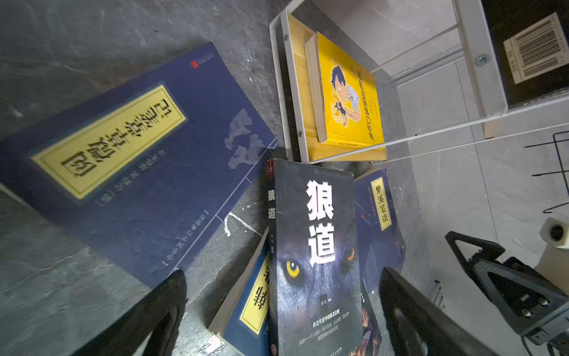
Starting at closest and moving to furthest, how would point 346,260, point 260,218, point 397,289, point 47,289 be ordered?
point 397,289, point 47,289, point 260,218, point 346,260

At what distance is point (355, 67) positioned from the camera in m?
0.358

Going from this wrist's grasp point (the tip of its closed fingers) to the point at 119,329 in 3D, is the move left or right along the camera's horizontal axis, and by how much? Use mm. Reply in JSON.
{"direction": "left", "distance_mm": 50}

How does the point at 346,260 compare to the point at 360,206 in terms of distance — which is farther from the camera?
the point at 360,206

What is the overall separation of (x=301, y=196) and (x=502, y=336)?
888mm

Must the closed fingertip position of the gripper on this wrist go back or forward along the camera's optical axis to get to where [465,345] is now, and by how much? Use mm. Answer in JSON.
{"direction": "back", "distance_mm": 41}

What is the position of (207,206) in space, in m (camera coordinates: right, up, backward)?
(-0.071, -0.033, -0.183)

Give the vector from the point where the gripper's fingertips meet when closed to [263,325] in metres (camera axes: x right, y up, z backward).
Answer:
(-0.020, -0.091, -0.100)

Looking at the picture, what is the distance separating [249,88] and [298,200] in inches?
5.72

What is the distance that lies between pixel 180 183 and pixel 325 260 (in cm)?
18.6

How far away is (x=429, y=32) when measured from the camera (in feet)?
1.922

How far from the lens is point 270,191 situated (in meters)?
0.219

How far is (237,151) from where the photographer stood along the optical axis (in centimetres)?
21.6

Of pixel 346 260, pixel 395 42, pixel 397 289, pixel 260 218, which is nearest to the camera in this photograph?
pixel 397 289

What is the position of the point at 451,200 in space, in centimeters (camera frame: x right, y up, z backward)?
(59.6, -10.4, -70.8)

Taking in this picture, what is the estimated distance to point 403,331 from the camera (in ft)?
0.258

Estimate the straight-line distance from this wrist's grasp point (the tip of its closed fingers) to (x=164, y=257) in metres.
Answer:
0.110

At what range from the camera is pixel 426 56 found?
0.706m

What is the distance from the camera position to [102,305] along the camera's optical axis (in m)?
0.134

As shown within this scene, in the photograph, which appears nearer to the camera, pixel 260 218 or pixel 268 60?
pixel 260 218

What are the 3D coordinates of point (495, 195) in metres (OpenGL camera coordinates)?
(0.668, -0.078, -0.630)

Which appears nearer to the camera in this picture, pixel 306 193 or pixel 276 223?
pixel 276 223

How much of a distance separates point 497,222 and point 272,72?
818 mm

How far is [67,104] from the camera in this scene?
13.8 cm

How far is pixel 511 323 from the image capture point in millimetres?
247

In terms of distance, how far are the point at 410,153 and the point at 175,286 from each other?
90.2cm
